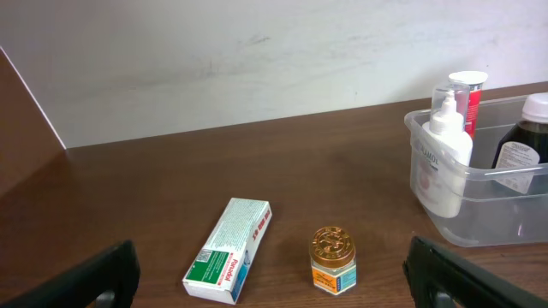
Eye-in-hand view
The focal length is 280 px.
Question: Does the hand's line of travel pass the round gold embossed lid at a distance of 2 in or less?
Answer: nope

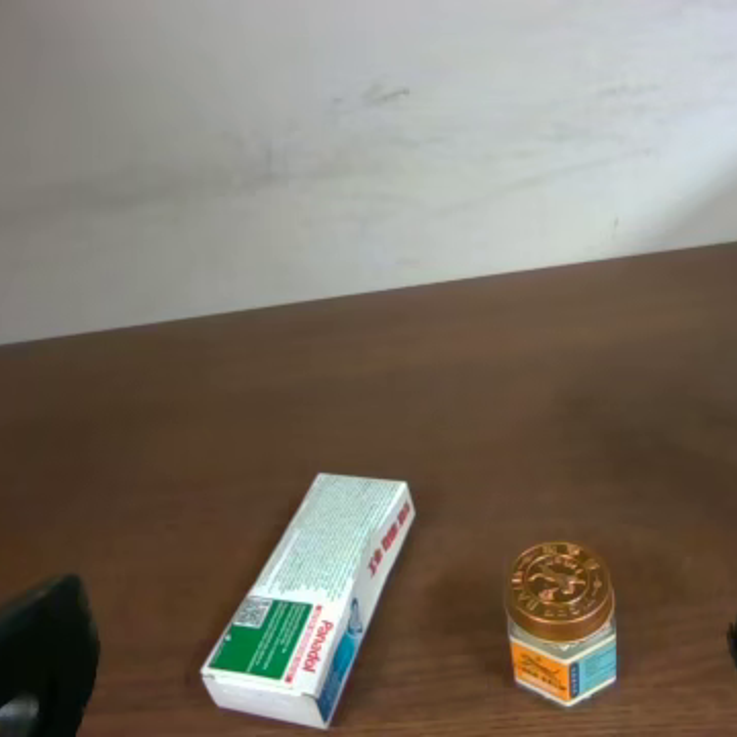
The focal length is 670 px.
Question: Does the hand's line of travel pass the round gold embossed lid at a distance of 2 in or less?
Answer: nope

